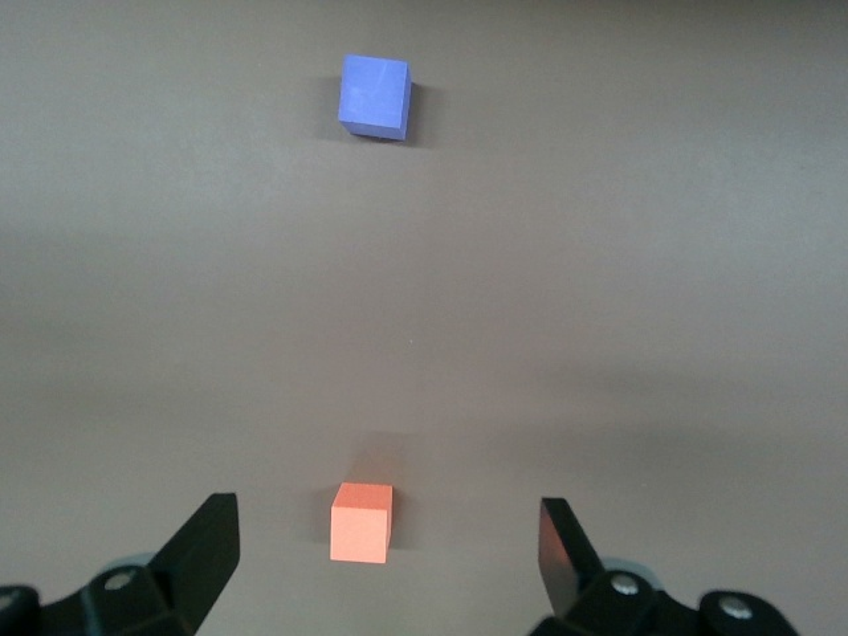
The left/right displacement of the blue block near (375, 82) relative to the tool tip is 3.4cm to the left.
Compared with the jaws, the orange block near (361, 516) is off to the left.
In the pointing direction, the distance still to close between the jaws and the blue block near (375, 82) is 34.2cm.
